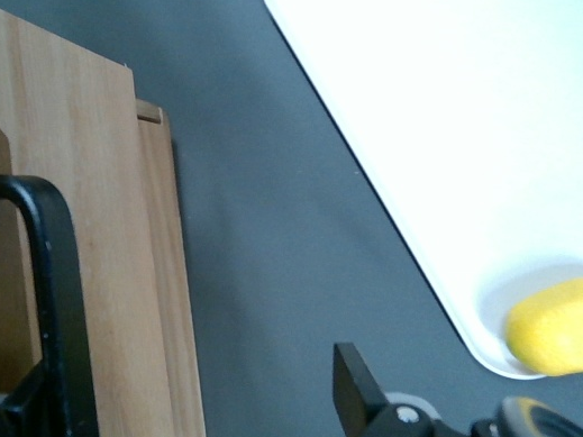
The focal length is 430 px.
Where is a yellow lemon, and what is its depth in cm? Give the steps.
Location: (544, 325)
Edges: (544, 290), (544, 373)
Size in pixels = 373 - 290 = 83 px
Actual size: about 5.4 cm
Depth = focal length * actual size / size in pixels = 430 * 5.4 / 83 = 28.0 cm
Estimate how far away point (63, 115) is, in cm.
20.1
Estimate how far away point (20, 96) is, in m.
0.179
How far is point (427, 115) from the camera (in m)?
0.332
